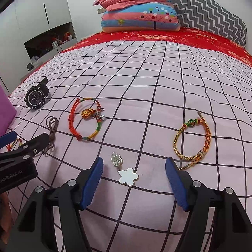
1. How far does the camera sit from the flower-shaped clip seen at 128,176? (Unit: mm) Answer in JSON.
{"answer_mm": 109}
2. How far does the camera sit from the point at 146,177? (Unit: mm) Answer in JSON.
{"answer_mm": 106}
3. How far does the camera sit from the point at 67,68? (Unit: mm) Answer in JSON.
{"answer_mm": 322}
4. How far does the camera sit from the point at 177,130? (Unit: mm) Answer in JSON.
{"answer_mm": 134}
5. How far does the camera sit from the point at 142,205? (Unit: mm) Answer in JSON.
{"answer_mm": 89}
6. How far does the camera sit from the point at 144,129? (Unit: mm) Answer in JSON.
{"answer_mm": 141}
